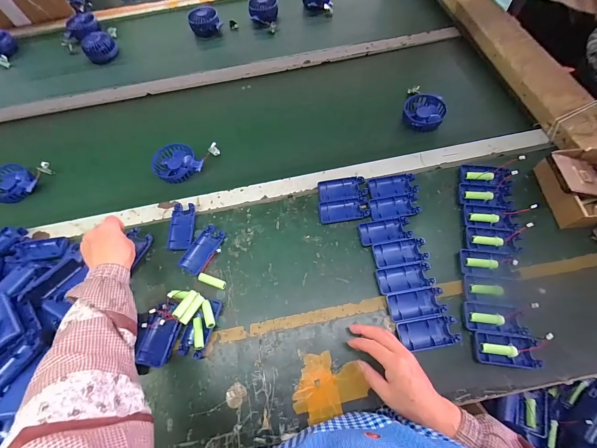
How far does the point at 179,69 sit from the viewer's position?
86.3 centimetres

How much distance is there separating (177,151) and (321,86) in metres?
0.44

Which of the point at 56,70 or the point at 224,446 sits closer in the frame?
the point at 224,446

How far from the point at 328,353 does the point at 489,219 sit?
1.217 feet

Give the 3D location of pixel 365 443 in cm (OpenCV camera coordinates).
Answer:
(6.6, 21.5, 28.0)

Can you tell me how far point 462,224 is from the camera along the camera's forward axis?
0.53m

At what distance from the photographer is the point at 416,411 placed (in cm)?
34.5

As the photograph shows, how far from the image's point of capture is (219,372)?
1.498 feet

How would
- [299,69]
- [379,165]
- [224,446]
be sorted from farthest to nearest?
[299,69]
[379,165]
[224,446]

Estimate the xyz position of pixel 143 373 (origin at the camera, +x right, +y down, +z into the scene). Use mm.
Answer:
(-252, 242, 462)

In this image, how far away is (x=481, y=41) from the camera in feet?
2.33

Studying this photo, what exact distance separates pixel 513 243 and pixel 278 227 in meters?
0.42

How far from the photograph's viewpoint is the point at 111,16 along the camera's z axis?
0.88 metres

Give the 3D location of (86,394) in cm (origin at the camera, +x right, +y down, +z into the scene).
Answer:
(-21.5, 17.3, 28.9)

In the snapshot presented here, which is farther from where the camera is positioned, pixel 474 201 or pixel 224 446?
pixel 474 201

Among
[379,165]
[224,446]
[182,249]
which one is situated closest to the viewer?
[224,446]

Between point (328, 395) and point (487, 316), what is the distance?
0.899 feet

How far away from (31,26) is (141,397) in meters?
1.19

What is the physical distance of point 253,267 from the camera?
0.52 m

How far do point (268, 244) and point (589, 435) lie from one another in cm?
67.7

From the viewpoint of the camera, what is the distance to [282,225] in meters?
0.55

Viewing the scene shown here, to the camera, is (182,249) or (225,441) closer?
(225,441)

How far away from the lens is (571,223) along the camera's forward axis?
50.0 cm
